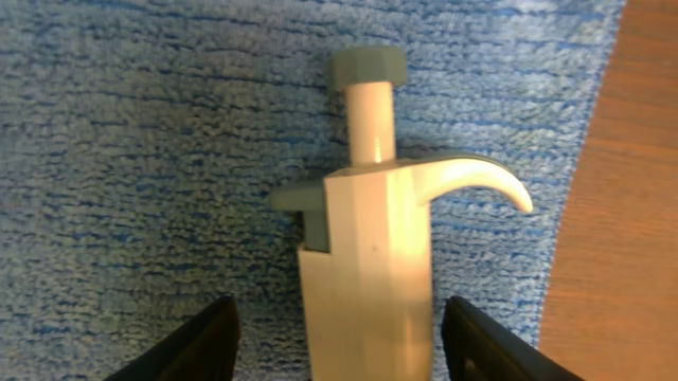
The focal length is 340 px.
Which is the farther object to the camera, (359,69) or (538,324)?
(538,324)

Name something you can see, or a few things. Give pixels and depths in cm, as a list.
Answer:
- pipette (366, 275): 7.8 cm

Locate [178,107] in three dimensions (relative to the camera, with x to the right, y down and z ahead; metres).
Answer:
(-0.041, -0.022, 0.090)

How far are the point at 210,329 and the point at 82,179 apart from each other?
0.053m

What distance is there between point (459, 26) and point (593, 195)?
68mm

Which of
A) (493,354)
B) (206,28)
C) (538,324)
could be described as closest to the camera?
(493,354)

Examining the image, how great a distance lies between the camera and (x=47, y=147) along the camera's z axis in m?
0.089

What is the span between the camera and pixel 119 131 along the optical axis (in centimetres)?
9.0

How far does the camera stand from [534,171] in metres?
0.100

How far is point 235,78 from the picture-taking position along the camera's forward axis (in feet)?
0.298

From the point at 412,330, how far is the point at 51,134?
0.340 feet

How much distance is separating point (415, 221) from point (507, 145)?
43 millimetres

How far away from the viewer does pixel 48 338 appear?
9.5cm

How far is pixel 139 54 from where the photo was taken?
88 mm

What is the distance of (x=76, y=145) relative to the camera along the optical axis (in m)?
0.089

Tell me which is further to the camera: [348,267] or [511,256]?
[511,256]

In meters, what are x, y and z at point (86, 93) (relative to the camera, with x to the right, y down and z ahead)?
(-0.063, -0.025, 0.088)

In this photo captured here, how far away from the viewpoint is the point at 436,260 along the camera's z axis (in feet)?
0.336
